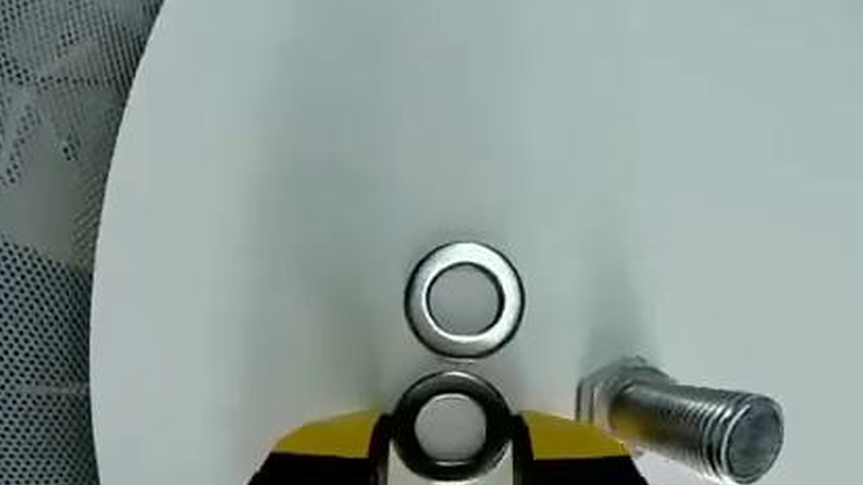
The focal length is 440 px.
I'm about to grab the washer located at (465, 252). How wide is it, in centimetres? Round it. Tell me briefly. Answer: A grasp on the washer located at (465, 252) requires a jaw opening of about 4 centimetres.
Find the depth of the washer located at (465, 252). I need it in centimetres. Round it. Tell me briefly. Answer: Seen from the camera, the washer located at (465, 252) lies at a depth of 14 centimetres.
